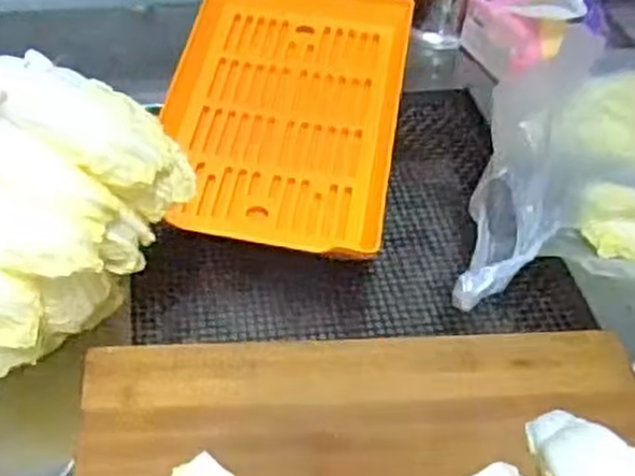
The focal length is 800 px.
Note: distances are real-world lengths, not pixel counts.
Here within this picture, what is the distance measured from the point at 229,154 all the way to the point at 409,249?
0.615 ft

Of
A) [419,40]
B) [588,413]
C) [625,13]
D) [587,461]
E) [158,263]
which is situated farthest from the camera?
[625,13]

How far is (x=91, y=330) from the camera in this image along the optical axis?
0.59m

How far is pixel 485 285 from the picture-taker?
0.57m

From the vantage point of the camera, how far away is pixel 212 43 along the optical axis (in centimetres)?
82.5

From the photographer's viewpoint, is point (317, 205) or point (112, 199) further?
point (317, 205)

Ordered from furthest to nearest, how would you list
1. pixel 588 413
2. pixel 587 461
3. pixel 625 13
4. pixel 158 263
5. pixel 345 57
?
1. pixel 625 13
2. pixel 345 57
3. pixel 158 263
4. pixel 588 413
5. pixel 587 461

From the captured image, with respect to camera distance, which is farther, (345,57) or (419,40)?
(419,40)

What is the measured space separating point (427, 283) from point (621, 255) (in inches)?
6.02

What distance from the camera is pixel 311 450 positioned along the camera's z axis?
1.716ft

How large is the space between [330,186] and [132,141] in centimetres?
24.0

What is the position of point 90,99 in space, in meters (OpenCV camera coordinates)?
(-0.151, -0.093, 0.524)

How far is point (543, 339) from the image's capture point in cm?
57.6

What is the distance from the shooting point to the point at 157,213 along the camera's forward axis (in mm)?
545

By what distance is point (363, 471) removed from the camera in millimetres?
515

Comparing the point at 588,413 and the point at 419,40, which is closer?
the point at 588,413

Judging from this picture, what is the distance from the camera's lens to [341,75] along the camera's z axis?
81.3 centimetres

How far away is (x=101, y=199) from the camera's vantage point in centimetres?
51.3

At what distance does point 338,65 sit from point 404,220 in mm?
188

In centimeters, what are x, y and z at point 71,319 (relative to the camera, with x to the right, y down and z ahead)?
(-16.7, 5.5, 52.9)

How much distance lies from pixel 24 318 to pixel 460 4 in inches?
23.41

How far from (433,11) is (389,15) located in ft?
0.25

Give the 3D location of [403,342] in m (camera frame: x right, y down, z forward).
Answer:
(0.059, 0.073, 0.565)
